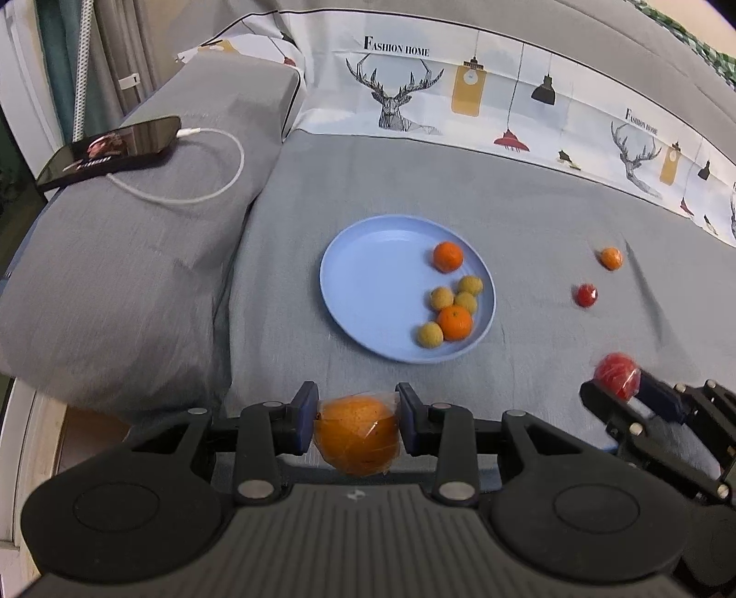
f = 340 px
Question: Range to the point at 353,420? Tell me briefly.
Answer: Looks like 126 mm.

Question: Which is the more faraway one, the point at 383,180 or the point at 260,72? Answer in a sentence.
Answer: It's the point at 383,180.

Question: Work out how far the point at 505,190 is from the camera's viewpoint. Answer in a sentence.
Answer: It's roughly 516 mm from the lens.

Question: Tell me the distance between the camera and the point at 186,91. Tell me briefly.
Answer: 323 mm or so.

Question: Let me know the depth of the point at 466,206. Tell me briefly.
Answer: About 483 mm from the camera.

Question: Estimate the distance from the camera to the point at 140,103. Answer in a sentence.
Answer: It's roughly 569 mm from the lens.

Question: Measure how far the point at 466,206 and the point at 186,91 are from each other. Tell me briefly.
Answer: Looks like 425 mm.

Question: Say how far the point at 353,420 is from the point at 140,103. Tell me briefly.
Answer: Just about 851 mm.

